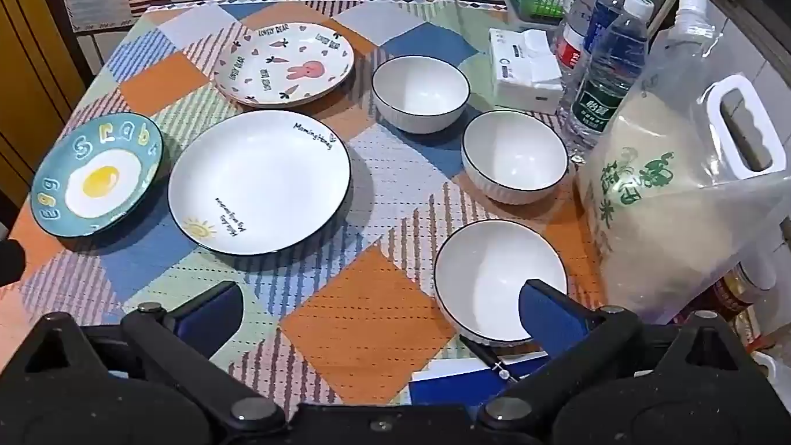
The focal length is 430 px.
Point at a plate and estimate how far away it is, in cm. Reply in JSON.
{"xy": [258, 181], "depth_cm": 47.0}
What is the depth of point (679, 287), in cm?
30.0
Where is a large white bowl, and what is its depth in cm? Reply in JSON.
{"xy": [516, 160], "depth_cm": 47.9}
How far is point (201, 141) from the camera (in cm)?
47.5
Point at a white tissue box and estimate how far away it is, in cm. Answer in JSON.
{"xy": [525, 69], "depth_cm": 54.4}
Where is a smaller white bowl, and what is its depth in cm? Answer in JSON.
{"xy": [419, 92], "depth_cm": 54.5}
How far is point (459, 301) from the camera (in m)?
0.382
